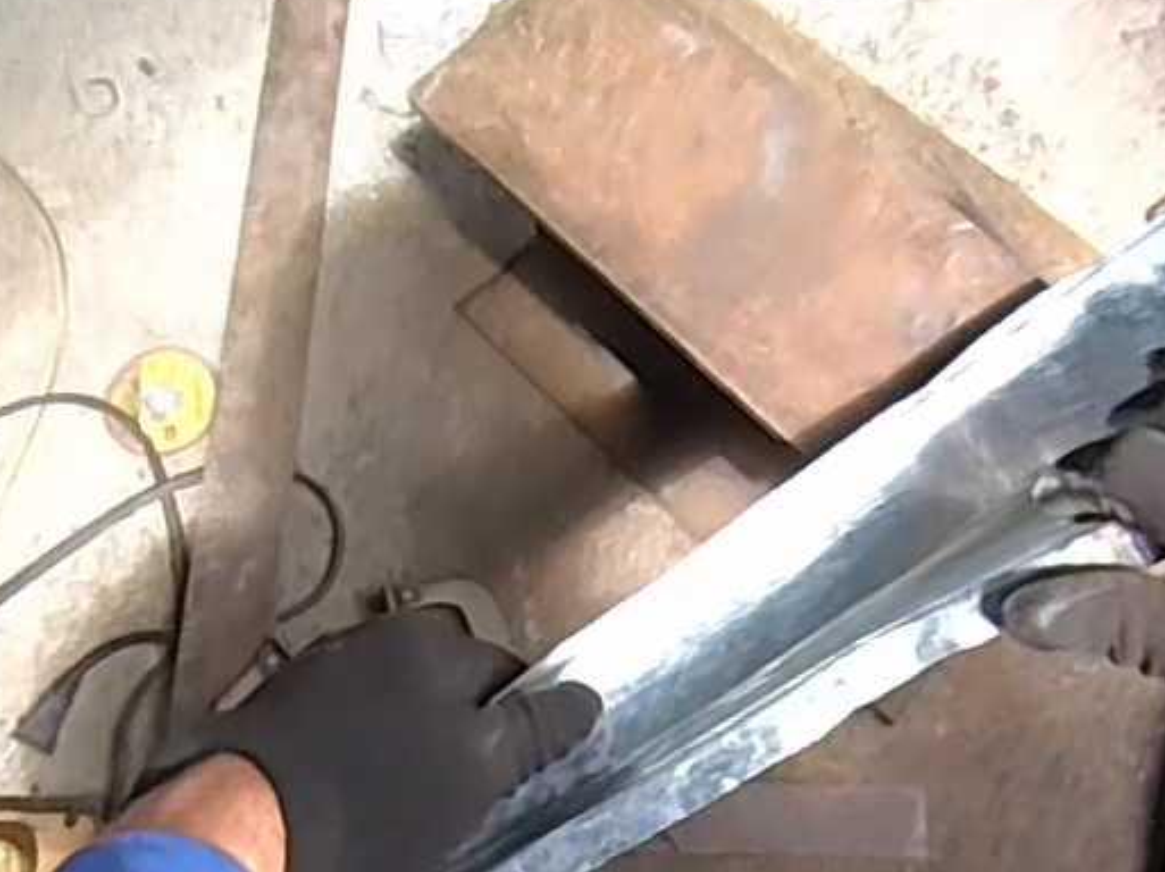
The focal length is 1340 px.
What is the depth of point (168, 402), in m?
0.797
